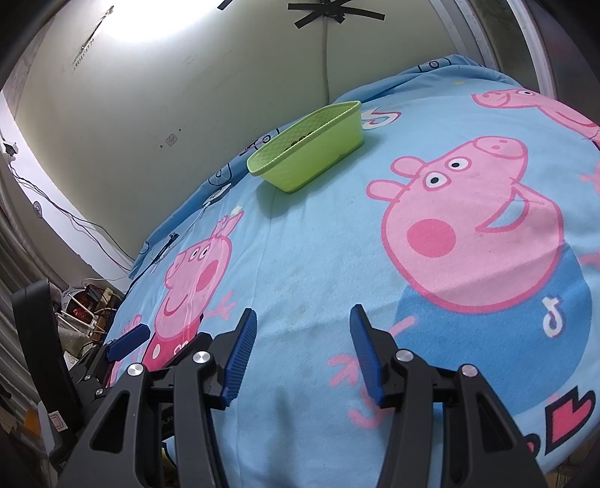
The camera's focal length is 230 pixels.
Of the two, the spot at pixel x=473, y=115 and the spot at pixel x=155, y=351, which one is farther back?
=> The spot at pixel x=155, y=351 is the more distant one.
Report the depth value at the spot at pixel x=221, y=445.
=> I'd estimate 11.9 centimeters.
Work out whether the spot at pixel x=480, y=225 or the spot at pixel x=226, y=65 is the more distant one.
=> The spot at pixel x=226, y=65 is further away.
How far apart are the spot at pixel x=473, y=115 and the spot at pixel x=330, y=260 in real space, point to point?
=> 24.1 centimeters or so.
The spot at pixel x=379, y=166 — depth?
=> It's roughly 21.5 centimeters from the lens.
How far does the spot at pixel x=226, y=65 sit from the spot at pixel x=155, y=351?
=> Close to 56.9 centimeters.
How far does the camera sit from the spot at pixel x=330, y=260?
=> Roughly 17.3 centimeters from the viewpoint.
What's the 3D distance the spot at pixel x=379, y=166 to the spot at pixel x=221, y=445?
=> Just about 28.7 centimeters.
